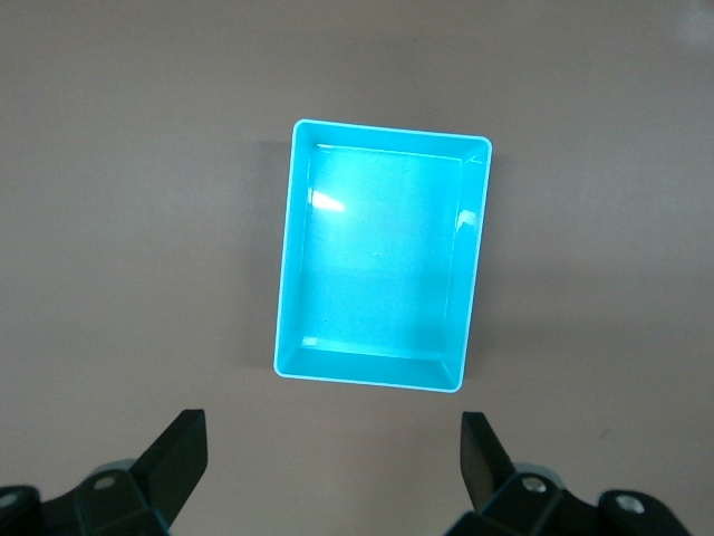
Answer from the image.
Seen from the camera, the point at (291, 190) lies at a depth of 537 millimeters.
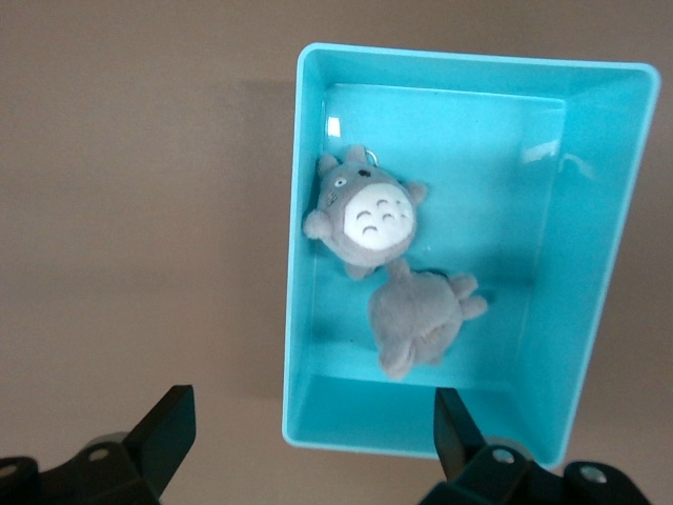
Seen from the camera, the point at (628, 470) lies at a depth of 461 millimeters.
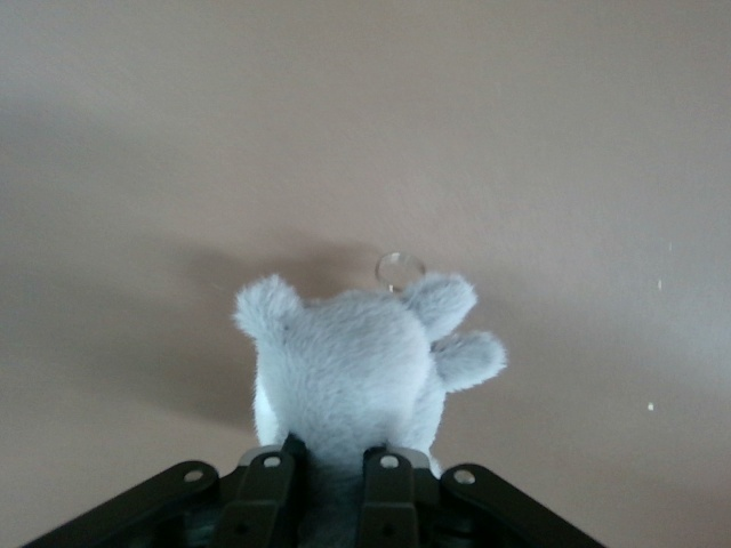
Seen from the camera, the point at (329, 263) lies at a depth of 231 millimeters.
